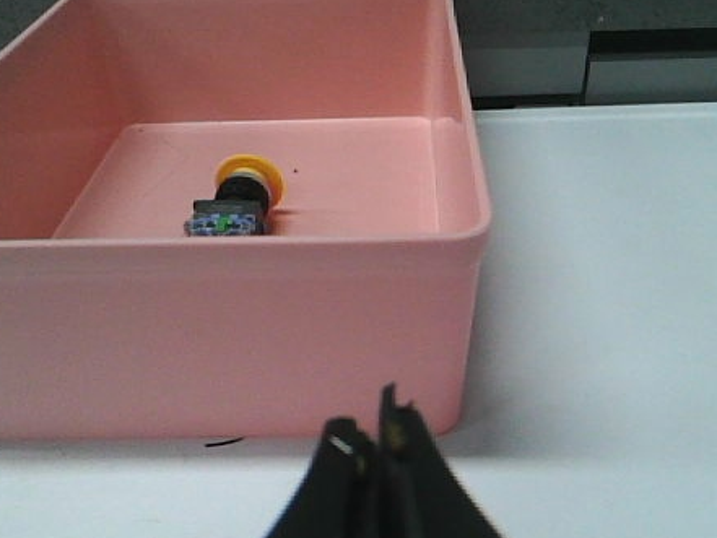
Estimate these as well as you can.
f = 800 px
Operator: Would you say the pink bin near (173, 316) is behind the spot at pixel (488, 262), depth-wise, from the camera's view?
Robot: No.
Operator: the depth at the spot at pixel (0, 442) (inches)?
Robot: 13.0 in.
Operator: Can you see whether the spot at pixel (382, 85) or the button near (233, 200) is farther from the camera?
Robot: The spot at pixel (382, 85).
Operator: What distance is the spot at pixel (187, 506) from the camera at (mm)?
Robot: 299 mm.
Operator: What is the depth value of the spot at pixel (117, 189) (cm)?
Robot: 49.7 cm.
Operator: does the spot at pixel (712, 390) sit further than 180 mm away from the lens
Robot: Yes.
